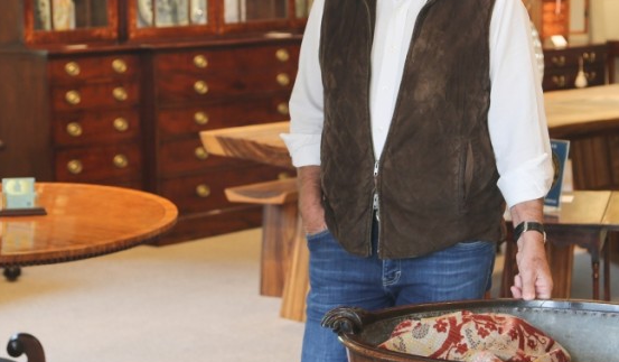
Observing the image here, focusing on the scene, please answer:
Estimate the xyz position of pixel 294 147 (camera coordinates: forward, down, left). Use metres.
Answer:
(2.61, -0.06, 0.03)

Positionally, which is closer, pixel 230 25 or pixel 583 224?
pixel 583 224

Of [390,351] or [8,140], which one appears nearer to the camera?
[390,351]

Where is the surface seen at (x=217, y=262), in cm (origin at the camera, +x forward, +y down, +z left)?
(636, 37, 41)

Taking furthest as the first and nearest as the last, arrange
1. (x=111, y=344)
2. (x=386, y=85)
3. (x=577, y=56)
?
(x=577, y=56) > (x=111, y=344) > (x=386, y=85)

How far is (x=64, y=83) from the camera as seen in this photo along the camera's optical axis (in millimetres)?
6371

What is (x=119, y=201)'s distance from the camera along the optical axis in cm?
393

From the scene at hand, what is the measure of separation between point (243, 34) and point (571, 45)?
268cm

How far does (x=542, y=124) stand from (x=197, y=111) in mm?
4574

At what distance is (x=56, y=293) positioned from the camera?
229 inches

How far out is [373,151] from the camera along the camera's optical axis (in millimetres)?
2422

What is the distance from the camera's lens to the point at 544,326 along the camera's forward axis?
1.98 meters

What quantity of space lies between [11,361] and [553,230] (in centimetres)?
162

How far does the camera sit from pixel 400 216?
2.39 m

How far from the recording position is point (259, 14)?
7241 millimetres

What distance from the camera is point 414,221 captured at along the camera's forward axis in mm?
2389

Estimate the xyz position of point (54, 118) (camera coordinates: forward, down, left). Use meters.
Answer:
(6.36, -0.28, 1.14)

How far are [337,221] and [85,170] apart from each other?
4.19 meters

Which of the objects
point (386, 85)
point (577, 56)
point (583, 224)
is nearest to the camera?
point (386, 85)

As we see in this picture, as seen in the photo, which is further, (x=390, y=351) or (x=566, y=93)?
(x=566, y=93)

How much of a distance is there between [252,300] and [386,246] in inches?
129

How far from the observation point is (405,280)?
2.45 m

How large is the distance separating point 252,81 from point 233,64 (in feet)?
0.48
